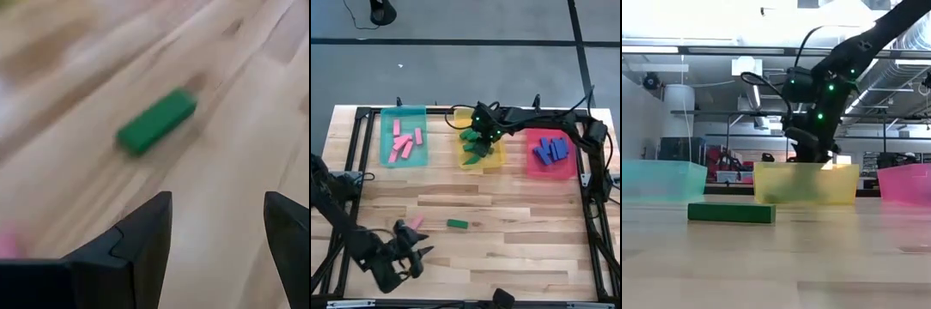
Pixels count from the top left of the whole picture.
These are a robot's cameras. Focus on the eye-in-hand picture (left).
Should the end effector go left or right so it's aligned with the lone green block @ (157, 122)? Left.
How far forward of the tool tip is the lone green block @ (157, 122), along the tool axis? 12.3 centimetres.
